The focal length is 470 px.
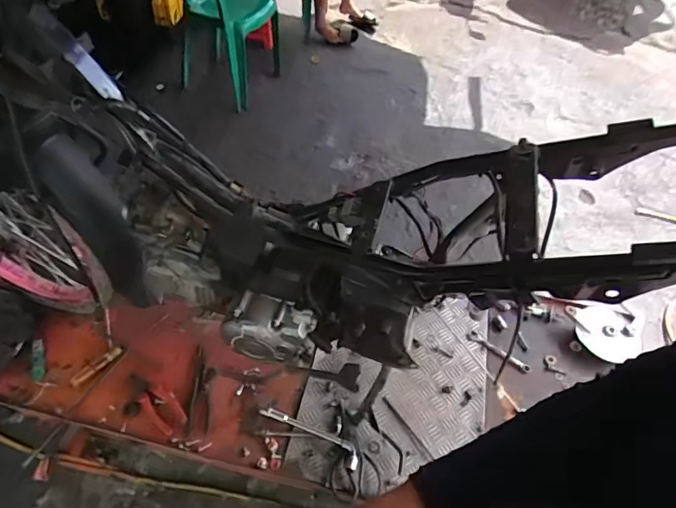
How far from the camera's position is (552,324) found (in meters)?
1.209

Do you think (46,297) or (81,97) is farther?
(46,297)

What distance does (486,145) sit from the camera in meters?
2.581

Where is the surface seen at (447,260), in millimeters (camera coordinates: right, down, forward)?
(181, 10, 770)

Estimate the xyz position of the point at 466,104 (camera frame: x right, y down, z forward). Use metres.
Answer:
(0.730, -0.843, 2.644)

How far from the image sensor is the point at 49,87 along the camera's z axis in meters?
0.611

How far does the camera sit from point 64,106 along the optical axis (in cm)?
63.3

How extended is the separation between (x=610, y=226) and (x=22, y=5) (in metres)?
2.234

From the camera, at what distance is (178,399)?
100.1 cm

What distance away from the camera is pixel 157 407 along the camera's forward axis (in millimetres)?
996

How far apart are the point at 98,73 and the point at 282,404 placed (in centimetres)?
75.5

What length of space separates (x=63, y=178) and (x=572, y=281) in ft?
2.509

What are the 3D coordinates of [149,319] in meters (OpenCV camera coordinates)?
(-0.450, 0.157, 1.118)

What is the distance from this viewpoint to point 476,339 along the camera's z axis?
1.154 m

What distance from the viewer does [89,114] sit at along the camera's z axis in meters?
0.627

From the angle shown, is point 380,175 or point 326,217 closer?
point 326,217

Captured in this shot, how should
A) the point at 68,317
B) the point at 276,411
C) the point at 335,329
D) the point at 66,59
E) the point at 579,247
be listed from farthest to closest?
the point at 579,247, the point at 68,317, the point at 276,411, the point at 335,329, the point at 66,59

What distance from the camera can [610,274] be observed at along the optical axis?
498 millimetres

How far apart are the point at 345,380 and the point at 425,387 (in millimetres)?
396

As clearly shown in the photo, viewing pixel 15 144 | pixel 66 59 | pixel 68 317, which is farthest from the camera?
pixel 68 317

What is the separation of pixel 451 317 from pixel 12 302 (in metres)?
1.069

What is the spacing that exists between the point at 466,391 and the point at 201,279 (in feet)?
2.131

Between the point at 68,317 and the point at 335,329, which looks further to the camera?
the point at 68,317
